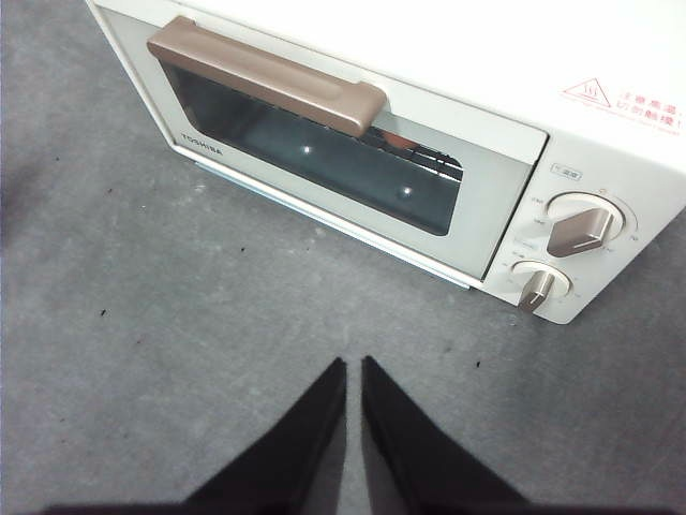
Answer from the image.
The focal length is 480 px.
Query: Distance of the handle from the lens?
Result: approximately 24.1 centimeters
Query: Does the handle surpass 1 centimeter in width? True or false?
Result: true
